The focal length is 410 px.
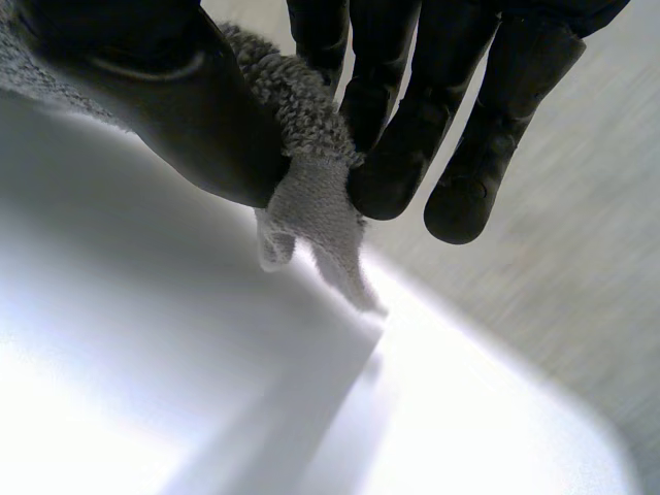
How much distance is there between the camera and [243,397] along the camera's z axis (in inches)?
11.89

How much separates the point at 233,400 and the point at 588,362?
1.595 feet

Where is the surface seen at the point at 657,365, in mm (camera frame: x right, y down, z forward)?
(415, 152, 504)

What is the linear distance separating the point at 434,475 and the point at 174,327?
9.39 inches

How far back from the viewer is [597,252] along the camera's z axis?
507 millimetres

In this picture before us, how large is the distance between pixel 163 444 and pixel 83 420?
49 millimetres

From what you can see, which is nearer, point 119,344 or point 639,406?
point 119,344

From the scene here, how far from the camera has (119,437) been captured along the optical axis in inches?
9.43

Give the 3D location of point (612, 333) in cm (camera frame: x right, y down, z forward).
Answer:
(36.9, 11.6, 51.9)

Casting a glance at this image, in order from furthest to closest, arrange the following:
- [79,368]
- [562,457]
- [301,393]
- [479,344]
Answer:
[479,344], [562,457], [301,393], [79,368]

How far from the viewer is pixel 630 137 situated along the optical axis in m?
0.47

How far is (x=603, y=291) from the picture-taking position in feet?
1.68

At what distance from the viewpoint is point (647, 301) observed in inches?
19.46

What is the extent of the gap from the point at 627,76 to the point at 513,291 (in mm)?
289

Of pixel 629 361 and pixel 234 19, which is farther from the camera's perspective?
pixel 234 19

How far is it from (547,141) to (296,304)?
1.218 feet

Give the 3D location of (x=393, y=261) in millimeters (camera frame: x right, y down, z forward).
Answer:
(104, 27, 633)

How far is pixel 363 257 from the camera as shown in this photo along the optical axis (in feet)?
2.02

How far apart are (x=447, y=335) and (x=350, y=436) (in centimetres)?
25.4

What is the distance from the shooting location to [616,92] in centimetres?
46.4

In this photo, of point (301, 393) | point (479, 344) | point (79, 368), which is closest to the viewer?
point (79, 368)

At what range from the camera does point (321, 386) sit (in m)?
0.35

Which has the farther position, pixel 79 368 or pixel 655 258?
pixel 655 258
